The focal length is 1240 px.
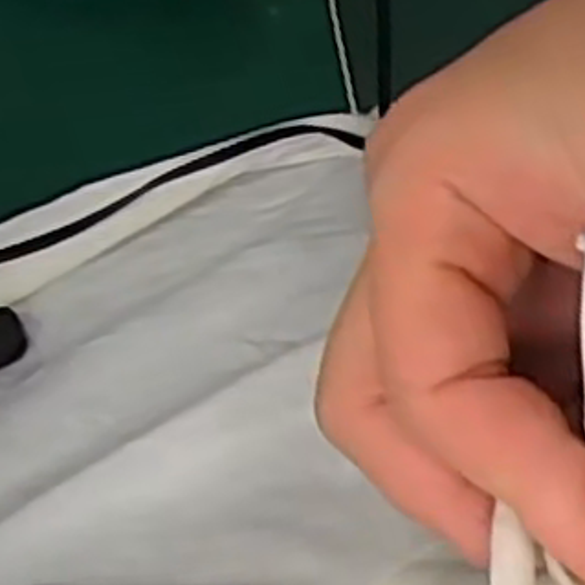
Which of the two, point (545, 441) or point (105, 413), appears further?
point (105, 413)

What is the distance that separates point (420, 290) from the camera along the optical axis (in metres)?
0.199

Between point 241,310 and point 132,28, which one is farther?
point 132,28

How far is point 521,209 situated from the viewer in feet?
0.643

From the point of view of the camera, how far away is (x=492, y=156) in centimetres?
19.4

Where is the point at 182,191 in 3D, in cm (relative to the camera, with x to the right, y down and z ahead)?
(-3.1, -2.8, 34.8)

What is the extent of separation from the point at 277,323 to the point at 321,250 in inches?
0.99

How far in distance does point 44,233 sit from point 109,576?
0.105 meters

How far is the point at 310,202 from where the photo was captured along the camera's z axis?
34.9 cm

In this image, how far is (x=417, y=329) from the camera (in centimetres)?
20.0

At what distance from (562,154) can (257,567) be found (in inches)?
4.89

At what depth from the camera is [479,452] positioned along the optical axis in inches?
7.83

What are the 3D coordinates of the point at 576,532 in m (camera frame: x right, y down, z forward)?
(0.044, 0.037, 0.195)

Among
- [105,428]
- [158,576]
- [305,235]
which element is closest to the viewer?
[158,576]

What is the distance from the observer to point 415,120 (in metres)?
0.199

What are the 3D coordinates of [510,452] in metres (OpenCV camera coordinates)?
(0.034, 0.025, 0.198)

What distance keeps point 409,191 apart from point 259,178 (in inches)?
6.60

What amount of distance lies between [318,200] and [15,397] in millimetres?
99

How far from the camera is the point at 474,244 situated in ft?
0.652

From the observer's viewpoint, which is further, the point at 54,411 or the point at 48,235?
the point at 48,235

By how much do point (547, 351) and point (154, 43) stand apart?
0.262 m

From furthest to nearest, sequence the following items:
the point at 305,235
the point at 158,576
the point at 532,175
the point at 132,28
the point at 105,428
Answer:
the point at 132,28, the point at 305,235, the point at 105,428, the point at 158,576, the point at 532,175

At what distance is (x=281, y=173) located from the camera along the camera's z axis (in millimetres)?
363
